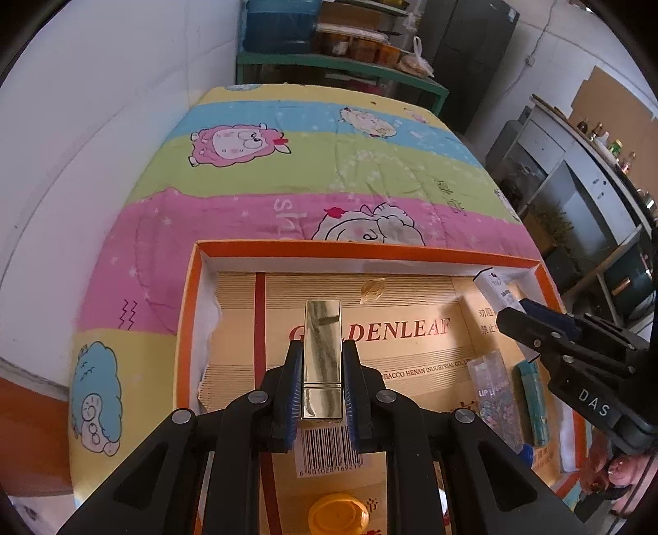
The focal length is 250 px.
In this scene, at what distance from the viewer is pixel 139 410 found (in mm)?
104

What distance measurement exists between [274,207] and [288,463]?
0.18m

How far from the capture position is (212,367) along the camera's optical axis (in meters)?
0.12

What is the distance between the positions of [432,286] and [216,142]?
27.1 cm

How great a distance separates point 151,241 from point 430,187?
0.28m

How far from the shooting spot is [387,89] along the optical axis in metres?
1.52

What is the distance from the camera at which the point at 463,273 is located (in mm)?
188

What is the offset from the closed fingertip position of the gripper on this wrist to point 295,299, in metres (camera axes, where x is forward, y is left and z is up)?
(0.026, 0.017, 0.024)

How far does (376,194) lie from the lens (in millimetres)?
232

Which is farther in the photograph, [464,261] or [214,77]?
[214,77]

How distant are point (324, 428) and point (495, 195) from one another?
0.37 m

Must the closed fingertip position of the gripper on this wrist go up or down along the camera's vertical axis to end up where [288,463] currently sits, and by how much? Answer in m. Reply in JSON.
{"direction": "down", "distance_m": 0.058}

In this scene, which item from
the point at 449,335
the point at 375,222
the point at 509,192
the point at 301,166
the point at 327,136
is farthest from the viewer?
the point at 509,192

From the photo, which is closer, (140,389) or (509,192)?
(140,389)

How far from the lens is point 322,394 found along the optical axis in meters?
0.10

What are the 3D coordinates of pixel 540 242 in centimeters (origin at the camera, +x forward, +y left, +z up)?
(91.9, -108.2, 19.8)

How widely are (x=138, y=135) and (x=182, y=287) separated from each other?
20.5 centimetres

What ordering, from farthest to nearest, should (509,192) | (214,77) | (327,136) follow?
(509,192), (214,77), (327,136)

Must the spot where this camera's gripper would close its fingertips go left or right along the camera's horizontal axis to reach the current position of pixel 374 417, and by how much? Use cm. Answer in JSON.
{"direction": "right", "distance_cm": 1.7}

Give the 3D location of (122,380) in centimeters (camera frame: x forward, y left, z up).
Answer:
(11.0, 12.3, -6.0)

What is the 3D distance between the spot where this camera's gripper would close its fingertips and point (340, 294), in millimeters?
44

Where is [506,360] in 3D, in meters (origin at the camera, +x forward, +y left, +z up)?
(0.158, -0.146, -0.063)

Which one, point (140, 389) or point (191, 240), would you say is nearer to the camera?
point (140, 389)

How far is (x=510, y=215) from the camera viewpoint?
0.28 metres

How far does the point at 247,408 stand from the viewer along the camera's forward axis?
0.07 meters

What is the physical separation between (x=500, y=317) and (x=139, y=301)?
0.812ft

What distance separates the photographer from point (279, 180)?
0.22 meters
